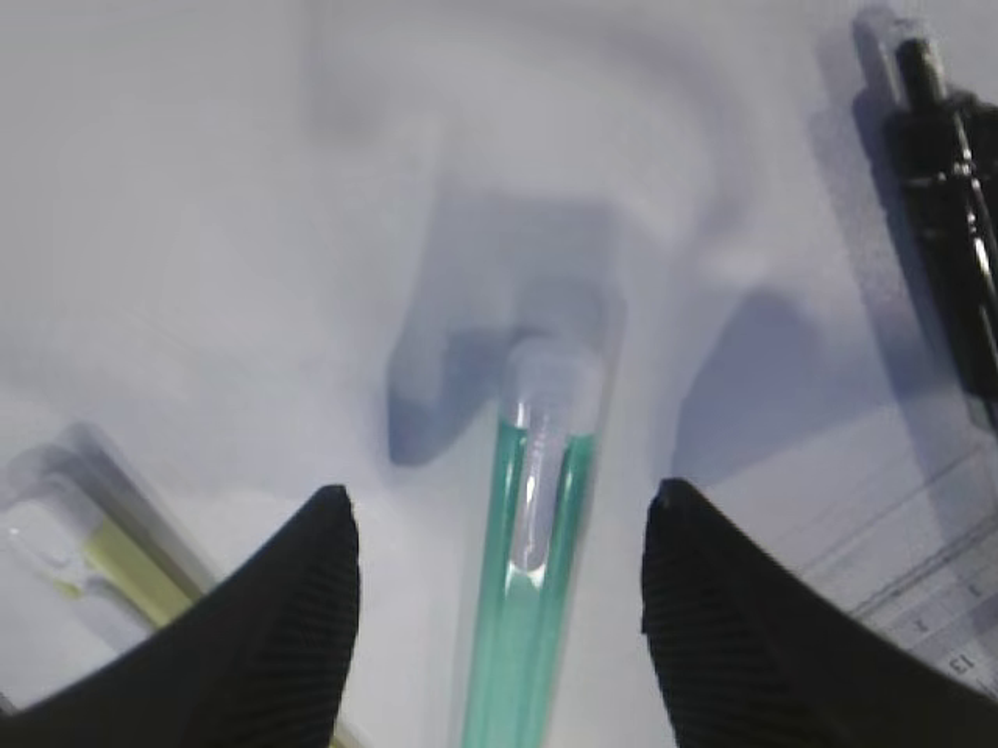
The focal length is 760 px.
<question>the mint-green pen-like stick at [524, 653] less than 50 mm from the end effector fingertips</question>
<answer>Yes</answer>
